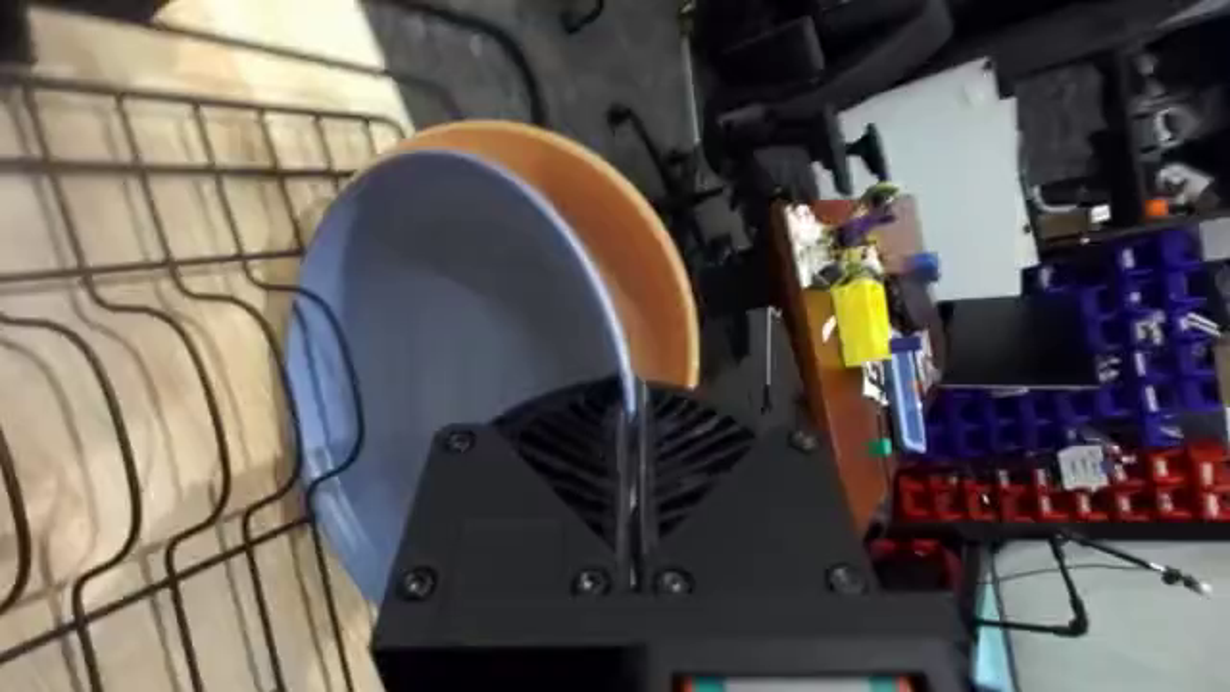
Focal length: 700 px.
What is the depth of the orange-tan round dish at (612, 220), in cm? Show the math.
Actual span ≈ 12.4 cm
Edge pixels: (466, 122), (699, 340)
Span in pixels = √((699 - 466)² + (340 - 122)²) = 319 px
Depth = focal length · actual span / span in pixels = 700 · 12.4 / 319 = 27.2 cm
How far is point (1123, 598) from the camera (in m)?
2.17
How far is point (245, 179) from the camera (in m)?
0.30
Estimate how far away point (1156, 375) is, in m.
3.28
